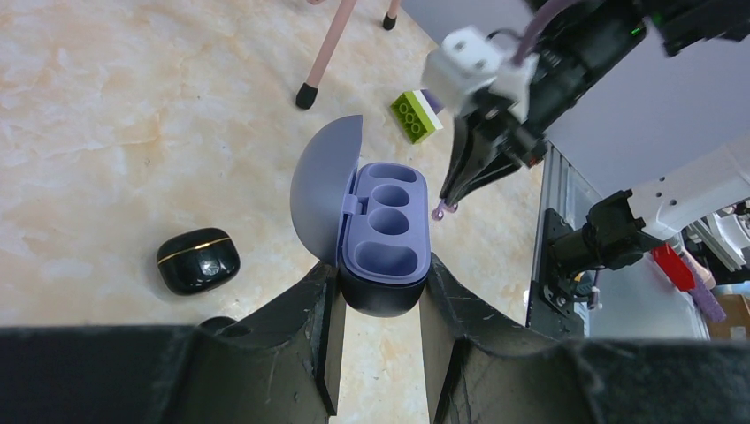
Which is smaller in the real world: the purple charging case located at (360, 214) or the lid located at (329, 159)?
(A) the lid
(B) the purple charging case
(A)
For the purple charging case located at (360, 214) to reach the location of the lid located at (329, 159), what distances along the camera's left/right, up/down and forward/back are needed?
left: 0.4 inches, then up: 0.7 inches, then back: 0.1 inches
